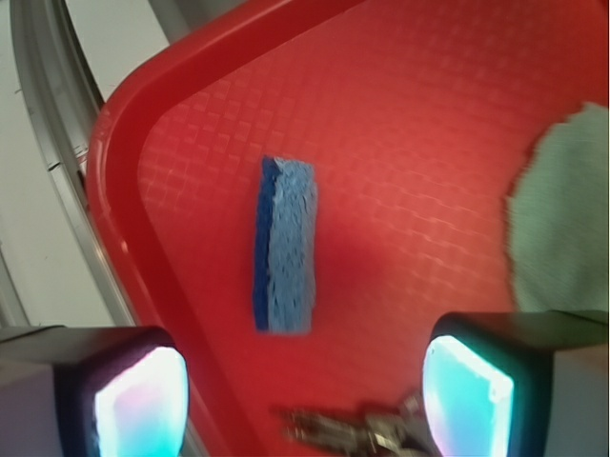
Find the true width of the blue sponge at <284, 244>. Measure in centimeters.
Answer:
2.4 cm
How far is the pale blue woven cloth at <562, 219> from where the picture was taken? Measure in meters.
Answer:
0.122 m
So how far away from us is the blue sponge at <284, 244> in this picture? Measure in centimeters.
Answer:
11.9 cm
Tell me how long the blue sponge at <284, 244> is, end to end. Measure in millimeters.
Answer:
65 mm
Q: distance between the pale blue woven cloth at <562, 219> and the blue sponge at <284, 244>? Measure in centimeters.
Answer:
11.6 cm
